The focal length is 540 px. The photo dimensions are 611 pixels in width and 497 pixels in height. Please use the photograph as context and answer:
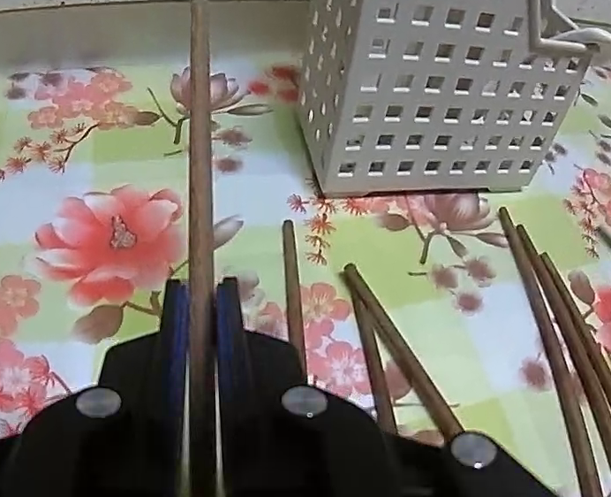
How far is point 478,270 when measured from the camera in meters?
0.282

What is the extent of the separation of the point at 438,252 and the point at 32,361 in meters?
0.205

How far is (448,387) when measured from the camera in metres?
0.233

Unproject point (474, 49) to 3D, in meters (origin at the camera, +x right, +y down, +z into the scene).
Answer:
(0.083, -0.090, 0.238)

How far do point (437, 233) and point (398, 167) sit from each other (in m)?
0.042

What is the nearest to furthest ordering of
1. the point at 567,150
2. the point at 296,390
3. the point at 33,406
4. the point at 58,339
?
the point at 296,390
the point at 33,406
the point at 58,339
the point at 567,150

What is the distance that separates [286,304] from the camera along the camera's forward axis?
0.248 m

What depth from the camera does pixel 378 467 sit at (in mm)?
73

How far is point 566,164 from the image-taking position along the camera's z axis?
364 mm

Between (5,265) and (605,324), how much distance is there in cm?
31.4

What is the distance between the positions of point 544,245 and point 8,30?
0.368 metres

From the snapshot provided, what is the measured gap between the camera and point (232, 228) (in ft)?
0.896

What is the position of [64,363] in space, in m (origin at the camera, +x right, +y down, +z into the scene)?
(-0.097, 0.050, 0.207)

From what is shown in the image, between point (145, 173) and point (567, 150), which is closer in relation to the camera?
point (145, 173)

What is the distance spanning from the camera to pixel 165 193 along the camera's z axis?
0.920 ft

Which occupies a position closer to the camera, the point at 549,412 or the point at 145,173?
the point at 549,412

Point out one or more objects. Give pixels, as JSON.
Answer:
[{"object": "chopstick", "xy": [200, 149]}]

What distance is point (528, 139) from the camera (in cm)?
29.3
